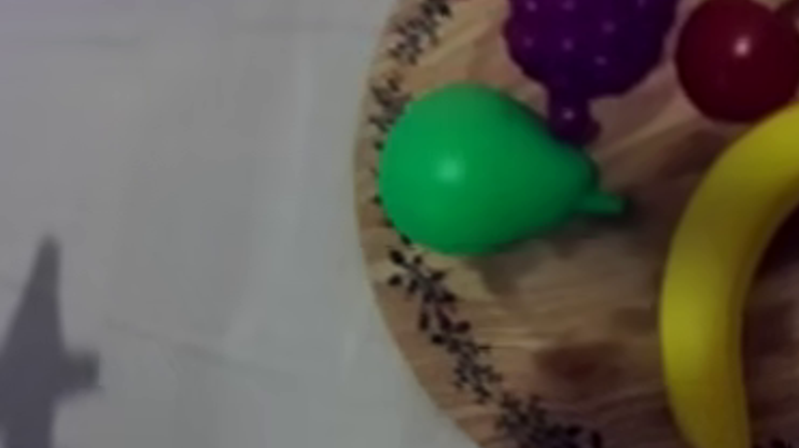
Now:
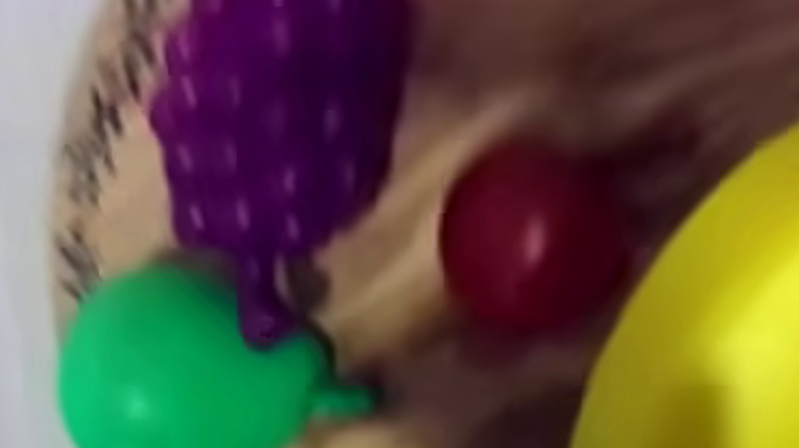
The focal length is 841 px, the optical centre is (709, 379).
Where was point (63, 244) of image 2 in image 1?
[376, 86]
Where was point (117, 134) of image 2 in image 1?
[443, 14]
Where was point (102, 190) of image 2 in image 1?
[421, 51]
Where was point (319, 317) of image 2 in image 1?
[590, 151]
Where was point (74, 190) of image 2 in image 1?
[398, 51]
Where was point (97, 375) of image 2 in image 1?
[430, 135]
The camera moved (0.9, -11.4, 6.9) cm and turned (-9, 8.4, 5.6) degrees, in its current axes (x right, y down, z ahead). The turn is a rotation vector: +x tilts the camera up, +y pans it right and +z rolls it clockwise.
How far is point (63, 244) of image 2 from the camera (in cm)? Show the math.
Same point in image 1: (376, 86)
Lens distortion: too large to triangulate
Estimated depth ≈ 21.2 cm
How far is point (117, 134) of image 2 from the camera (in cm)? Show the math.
Same point in image 1: (443, 14)
Lens distortion: too large to triangulate
Estimated depth ≈ 20.5 cm
